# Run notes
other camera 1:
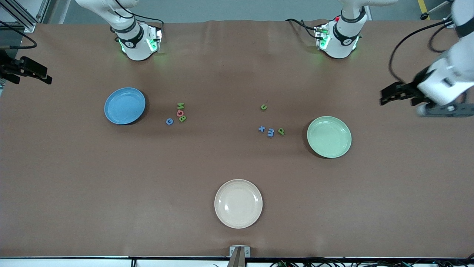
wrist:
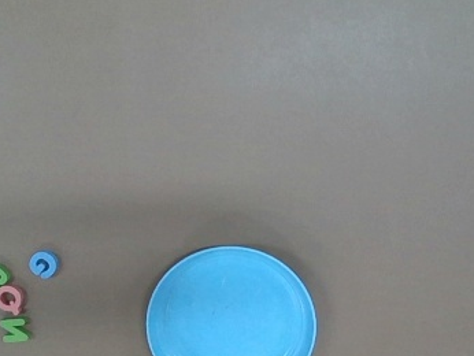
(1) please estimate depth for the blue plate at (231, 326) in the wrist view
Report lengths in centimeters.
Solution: 62.0 cm, roughly.
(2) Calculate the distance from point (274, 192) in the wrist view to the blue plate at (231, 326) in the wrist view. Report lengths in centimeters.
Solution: That's roughly 16.8 cm.
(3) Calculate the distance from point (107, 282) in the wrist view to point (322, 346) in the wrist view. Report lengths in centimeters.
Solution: About 27.1 cm.
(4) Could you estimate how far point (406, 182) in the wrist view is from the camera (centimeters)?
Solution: Depth: 60.0 cm.
